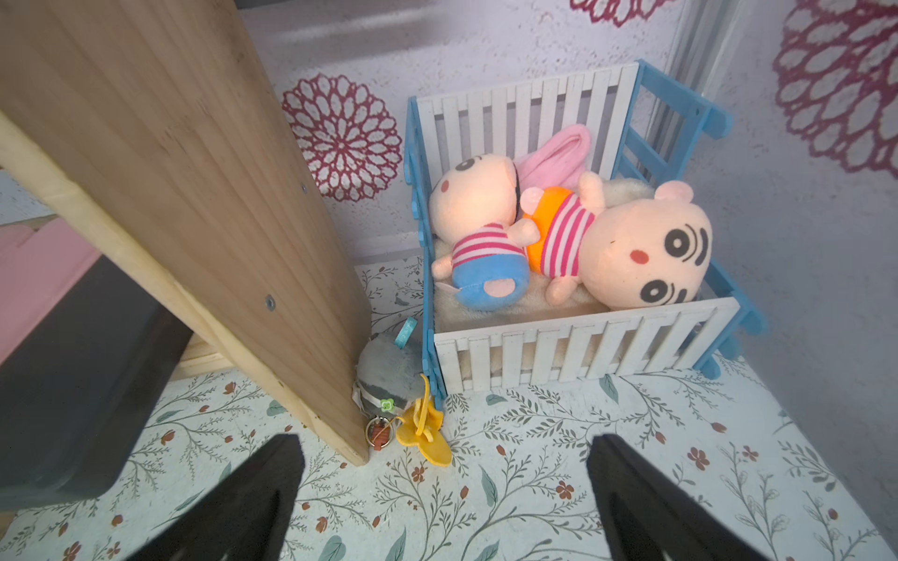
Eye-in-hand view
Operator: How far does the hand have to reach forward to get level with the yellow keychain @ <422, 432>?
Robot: 14.8 centimeters
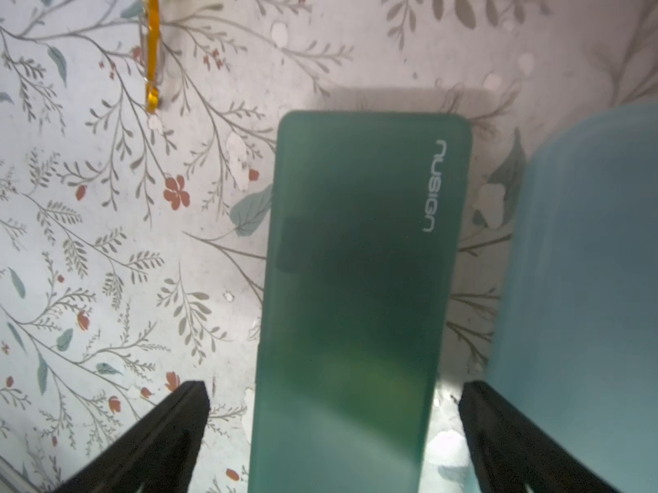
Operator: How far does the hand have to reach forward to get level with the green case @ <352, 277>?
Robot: 2.6 centimeters
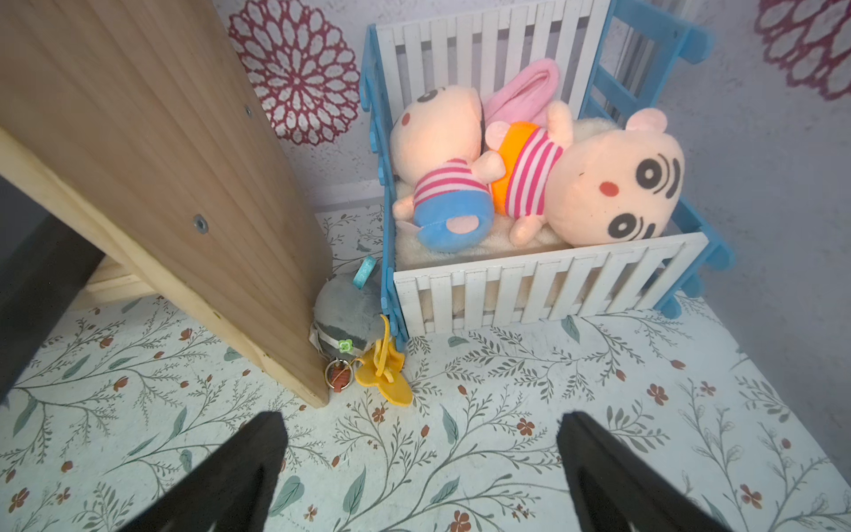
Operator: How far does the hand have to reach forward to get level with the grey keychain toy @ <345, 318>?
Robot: 15.8 centimeters
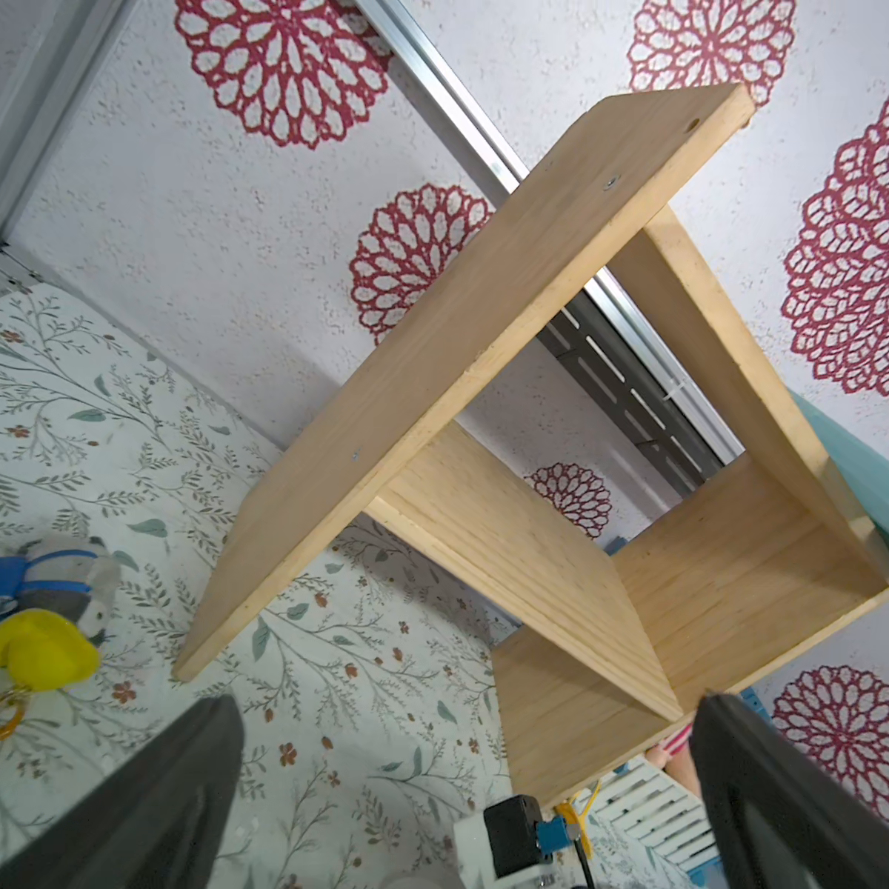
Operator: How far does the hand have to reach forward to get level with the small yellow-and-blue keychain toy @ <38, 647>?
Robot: 14.2 centimeters
